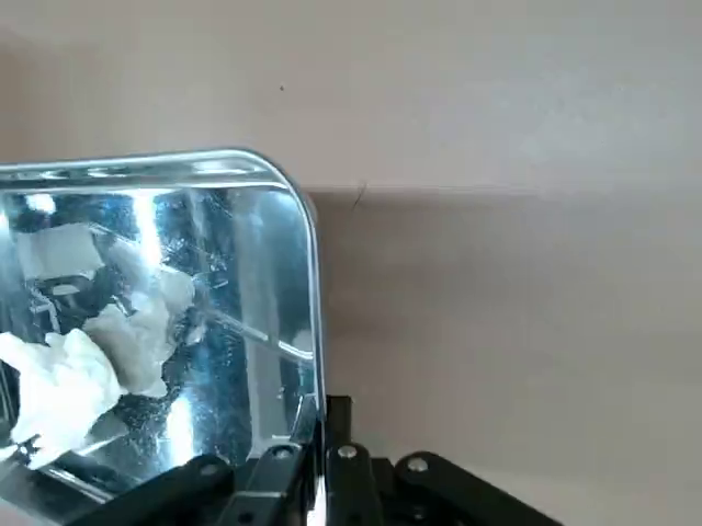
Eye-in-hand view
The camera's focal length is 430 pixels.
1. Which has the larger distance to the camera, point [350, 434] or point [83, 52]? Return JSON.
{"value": "point [83, 52]"}
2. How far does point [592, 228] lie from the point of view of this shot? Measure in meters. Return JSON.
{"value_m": 0.290}
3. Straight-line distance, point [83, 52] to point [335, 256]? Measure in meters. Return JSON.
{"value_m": 0.270}
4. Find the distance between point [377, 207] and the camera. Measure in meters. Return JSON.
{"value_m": 0.321}
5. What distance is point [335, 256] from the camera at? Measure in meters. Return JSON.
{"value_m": 0.337}
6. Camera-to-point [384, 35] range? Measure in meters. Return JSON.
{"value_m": 0.295}
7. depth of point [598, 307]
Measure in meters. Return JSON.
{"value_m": 0.300}
